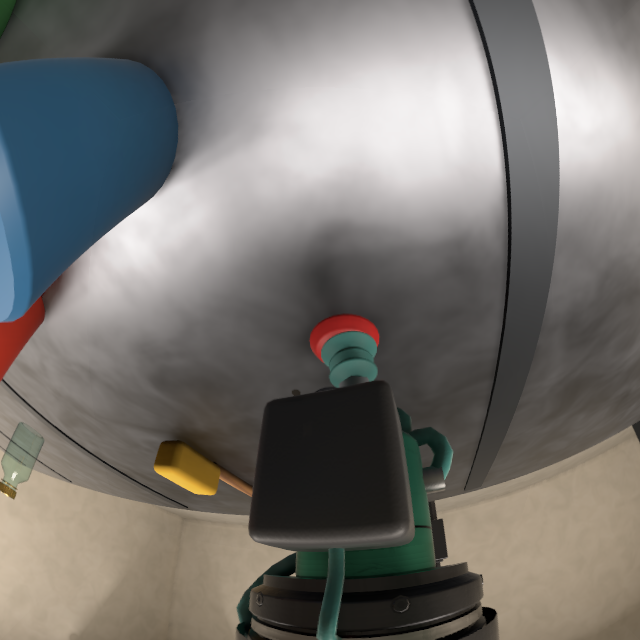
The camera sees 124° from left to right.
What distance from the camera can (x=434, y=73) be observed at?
0.205ft

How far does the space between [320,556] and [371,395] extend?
0.043 meters

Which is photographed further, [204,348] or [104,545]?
[104,545]

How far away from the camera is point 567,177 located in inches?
3.04

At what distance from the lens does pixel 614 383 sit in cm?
17.3

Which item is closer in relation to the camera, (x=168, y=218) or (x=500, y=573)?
(x=168, y=218)

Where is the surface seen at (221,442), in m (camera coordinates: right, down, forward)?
(-0.078, 0.097, 0.213)

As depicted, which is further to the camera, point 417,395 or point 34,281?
point 417,395

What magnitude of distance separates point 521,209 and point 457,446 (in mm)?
203

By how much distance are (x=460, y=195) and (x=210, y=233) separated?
9.1 cm

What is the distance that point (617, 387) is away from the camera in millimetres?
178

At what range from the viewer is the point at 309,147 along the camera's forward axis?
0.266 feet

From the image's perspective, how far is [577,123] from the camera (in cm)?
6.2

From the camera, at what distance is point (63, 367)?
16.2cm

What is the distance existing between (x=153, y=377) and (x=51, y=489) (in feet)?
17.689

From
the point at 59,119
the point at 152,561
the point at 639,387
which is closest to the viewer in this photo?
the point at 59,119

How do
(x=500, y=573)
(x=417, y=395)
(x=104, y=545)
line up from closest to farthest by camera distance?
(x=417, y=395) → (x=500, y=573) → (x=104, y=545)

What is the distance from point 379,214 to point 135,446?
0.999 ft

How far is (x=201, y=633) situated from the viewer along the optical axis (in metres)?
2.994

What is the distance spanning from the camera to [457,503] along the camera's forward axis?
12.005 ft

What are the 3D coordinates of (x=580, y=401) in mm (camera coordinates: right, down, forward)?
(234, 73, 186)

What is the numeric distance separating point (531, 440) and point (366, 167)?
0.298 metres

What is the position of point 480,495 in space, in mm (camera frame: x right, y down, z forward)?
(2427, 2653, 3473)
